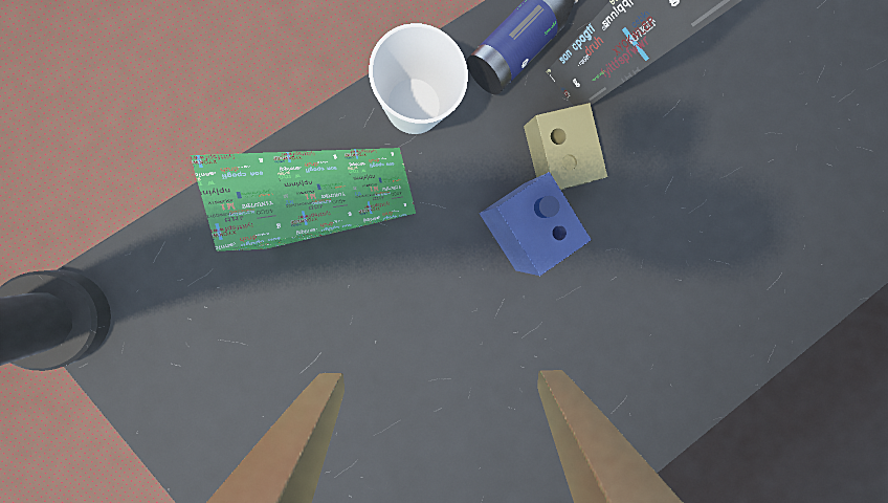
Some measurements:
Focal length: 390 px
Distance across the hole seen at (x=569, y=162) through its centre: 0.6 in
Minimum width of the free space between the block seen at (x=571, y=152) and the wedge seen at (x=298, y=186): 5.4 in
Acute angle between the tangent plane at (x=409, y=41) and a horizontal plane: 80 deg
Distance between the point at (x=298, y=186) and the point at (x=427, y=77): 6.9 in
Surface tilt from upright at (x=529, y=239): 90 deg
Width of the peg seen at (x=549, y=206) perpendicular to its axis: 0.7 in
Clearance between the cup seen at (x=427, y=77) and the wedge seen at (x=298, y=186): 0.7 in
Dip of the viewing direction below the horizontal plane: 82 deg
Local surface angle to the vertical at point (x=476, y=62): 1 deg
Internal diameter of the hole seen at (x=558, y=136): 0.7 in
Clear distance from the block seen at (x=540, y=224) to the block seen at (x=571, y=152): 0.4 in
